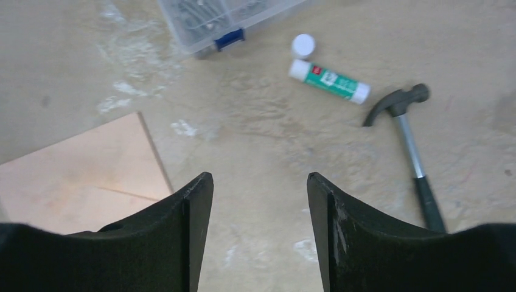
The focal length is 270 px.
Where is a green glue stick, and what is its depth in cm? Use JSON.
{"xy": [353, 90], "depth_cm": 24.2}
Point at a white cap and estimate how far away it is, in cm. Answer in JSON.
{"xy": [303, 42], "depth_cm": 23.8}
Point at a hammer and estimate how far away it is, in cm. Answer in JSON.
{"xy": [395, 103], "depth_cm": 24.6}
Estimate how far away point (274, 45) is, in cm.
25.8
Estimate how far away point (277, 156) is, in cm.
26.4
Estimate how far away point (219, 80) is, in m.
0.259
